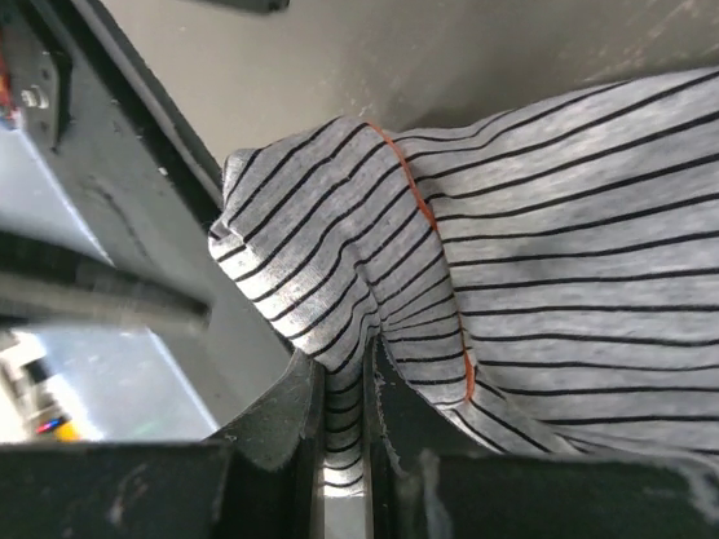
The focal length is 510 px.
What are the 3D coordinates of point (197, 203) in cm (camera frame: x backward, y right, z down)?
(-24.6, -7.9, -3.2)

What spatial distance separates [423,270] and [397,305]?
1.1 cm

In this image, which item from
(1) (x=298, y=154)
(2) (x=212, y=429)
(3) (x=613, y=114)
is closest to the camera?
(3) (x=613, y=114)

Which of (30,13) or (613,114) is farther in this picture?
(30,13)

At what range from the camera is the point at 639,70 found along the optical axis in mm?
99

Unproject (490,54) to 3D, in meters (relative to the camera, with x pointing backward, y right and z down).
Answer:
(-0.117, 0.030, -0.050)

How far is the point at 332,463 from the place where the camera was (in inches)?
4.82

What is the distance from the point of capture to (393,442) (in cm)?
7.4

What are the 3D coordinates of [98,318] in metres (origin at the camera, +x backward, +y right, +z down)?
(-0.081, -0.042, 0.008)

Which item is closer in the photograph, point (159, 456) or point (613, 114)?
point (159, 456)

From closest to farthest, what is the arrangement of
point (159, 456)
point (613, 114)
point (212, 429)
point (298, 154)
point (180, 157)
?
point (159, 456) → point (613, 114) → point (298, 154) → point (180, 157) → point (212, 429)

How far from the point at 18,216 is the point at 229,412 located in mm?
293

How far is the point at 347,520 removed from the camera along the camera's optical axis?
0.253m

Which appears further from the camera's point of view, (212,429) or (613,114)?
(212,429)

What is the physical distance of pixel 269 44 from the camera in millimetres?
164

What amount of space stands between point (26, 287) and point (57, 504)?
0.050m

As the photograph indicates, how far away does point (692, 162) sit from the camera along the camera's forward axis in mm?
88

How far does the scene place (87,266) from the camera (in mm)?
77

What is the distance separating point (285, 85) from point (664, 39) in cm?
11.0

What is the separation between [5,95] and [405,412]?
0.366m

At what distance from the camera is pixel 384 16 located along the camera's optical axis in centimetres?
13.2

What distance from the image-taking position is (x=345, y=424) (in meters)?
0.120

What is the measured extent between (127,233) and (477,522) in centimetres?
29.8
